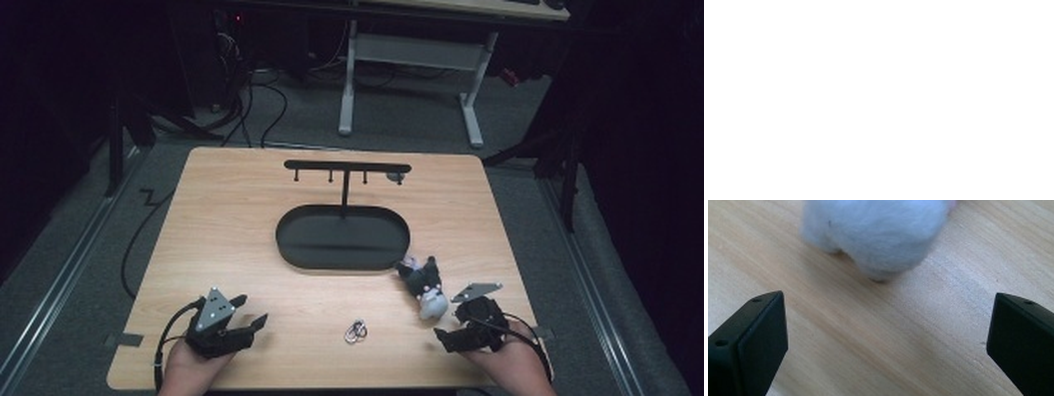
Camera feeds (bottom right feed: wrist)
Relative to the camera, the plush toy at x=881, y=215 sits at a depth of 9 cm.
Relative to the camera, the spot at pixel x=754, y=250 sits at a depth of 13 cm.
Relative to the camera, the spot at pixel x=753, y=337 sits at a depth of 7 cm.
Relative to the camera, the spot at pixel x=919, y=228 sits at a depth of 9 cm.
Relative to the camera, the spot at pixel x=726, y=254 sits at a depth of 12 cm.
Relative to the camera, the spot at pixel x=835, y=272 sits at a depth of 13 cm.
